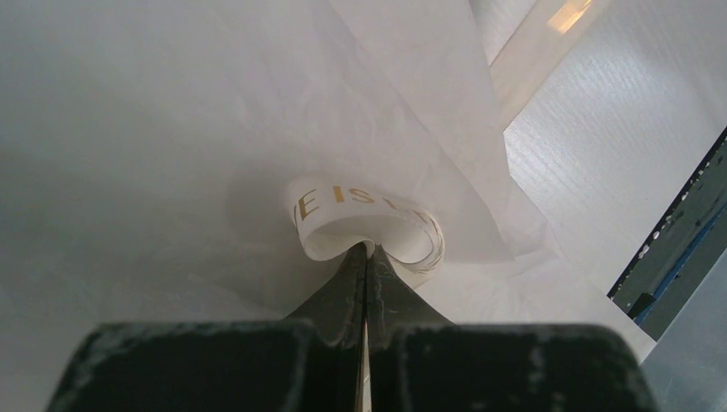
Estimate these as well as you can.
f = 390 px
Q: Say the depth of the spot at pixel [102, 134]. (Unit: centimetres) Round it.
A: approximately 11 cm
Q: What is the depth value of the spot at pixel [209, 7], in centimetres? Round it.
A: approximately 11 cm
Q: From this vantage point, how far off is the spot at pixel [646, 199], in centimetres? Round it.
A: approximately 26 cm
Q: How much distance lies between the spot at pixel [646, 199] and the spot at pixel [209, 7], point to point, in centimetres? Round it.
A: approximately 28 cm
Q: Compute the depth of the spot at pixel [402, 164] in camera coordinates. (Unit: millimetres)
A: approximately 161 mm
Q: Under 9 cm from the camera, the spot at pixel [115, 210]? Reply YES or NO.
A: NO
